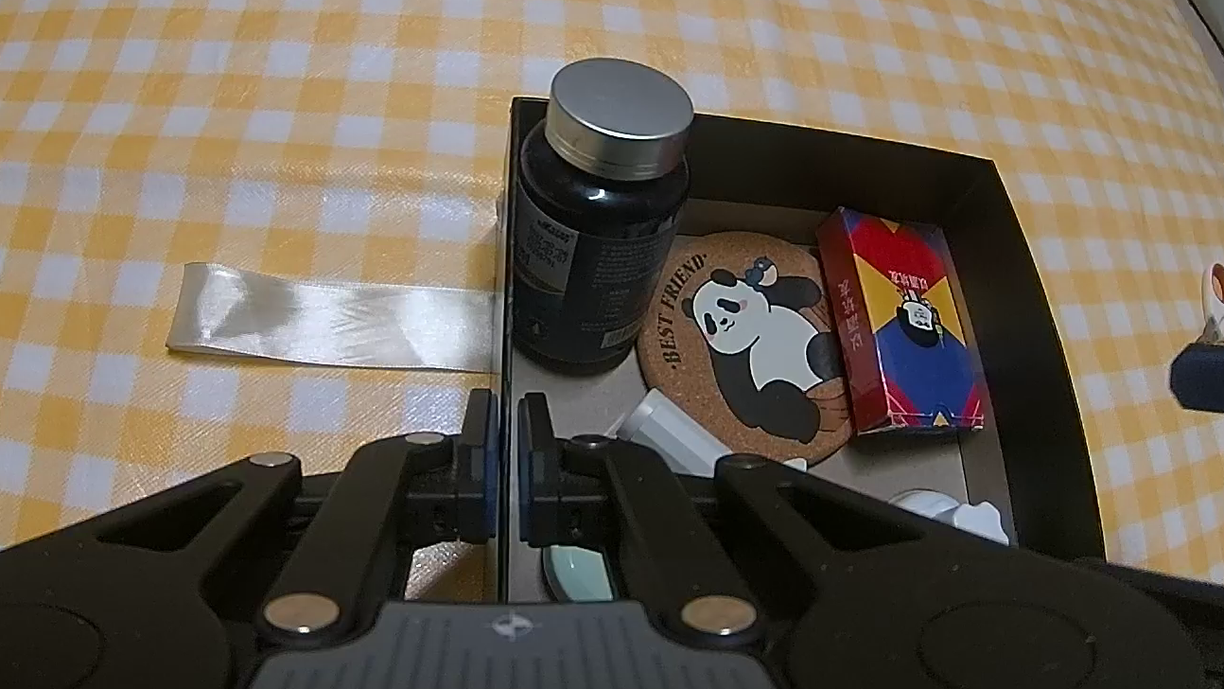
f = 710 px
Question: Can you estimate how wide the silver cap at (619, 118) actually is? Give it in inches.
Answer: Around 1.5 inches, I'd say.

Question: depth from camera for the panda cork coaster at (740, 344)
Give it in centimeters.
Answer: Roughly 25.1 centimeters.

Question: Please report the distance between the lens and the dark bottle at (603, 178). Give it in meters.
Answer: Looks like 0.191 meters.

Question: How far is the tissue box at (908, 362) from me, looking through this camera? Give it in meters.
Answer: 0.229 meters from the camera.

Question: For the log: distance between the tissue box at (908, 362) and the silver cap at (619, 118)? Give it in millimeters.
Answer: Around 149 millimeters, point to point.

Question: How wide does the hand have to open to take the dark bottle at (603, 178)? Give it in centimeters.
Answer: I'd put it at 4.7 centimeters.

